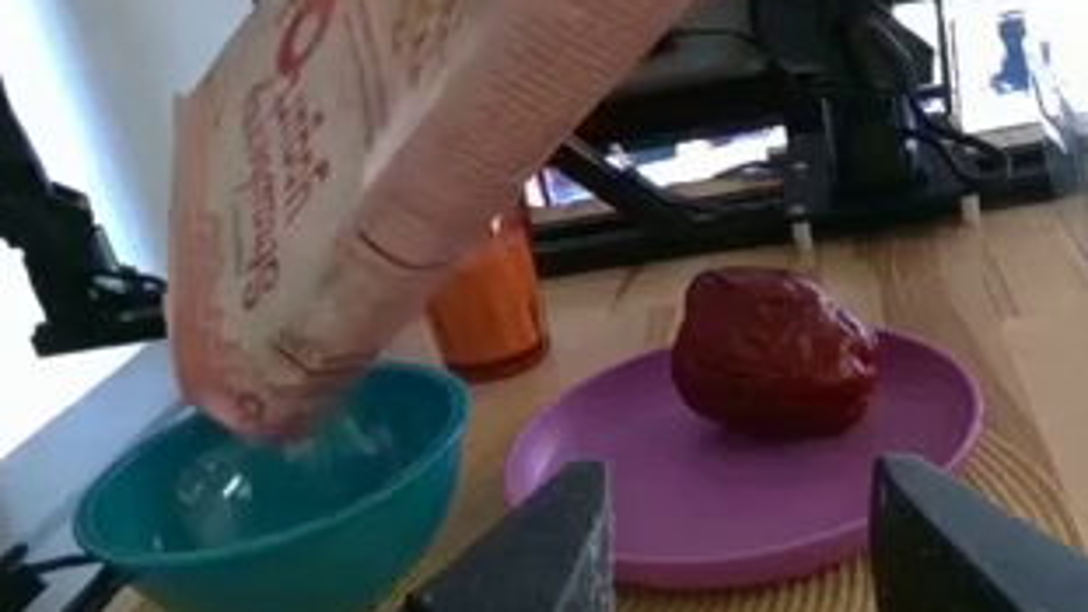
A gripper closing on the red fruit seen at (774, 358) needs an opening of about 8.3 cm.
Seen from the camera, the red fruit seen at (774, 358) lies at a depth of 46.0 cm.
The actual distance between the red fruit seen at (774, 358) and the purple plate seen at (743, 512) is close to 6.3 cm.
